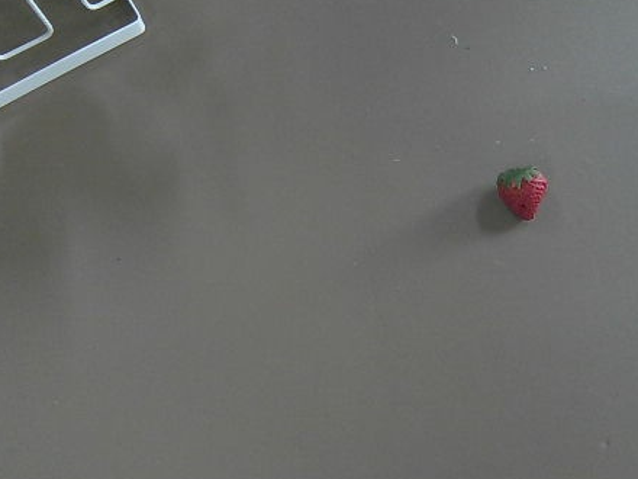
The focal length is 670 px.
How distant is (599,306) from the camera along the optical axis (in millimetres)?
447

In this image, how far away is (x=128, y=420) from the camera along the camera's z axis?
430 mm

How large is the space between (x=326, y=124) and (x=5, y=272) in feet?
0.773

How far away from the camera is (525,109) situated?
48.3cm

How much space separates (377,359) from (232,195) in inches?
5.85

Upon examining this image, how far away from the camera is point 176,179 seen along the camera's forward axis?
47.1 centimetres

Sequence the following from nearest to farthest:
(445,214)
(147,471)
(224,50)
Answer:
(147,471), (445,214), (224,50)

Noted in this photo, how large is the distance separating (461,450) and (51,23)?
1.341ft

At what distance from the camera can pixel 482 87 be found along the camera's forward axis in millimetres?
487

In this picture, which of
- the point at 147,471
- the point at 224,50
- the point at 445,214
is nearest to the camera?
the point at 147,471

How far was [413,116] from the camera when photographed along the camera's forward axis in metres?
0.482

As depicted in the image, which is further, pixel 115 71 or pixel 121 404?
pixel 115 71

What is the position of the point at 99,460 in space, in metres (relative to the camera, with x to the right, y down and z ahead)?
(-0.136, 0.137, 0.424)

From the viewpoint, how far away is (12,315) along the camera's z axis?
448 millimetres

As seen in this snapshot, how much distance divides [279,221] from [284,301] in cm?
5.5

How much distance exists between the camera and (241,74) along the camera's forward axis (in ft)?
1.608

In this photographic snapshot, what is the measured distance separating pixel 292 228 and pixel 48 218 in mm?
162

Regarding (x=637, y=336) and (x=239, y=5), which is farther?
(x=239, y=5)

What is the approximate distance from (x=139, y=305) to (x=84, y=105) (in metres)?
0.148

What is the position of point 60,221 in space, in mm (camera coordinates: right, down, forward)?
(-172, -12, 463)

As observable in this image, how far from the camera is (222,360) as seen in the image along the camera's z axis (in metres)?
0.439

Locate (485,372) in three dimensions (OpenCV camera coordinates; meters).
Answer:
(0.109, 0.088, 0.436)
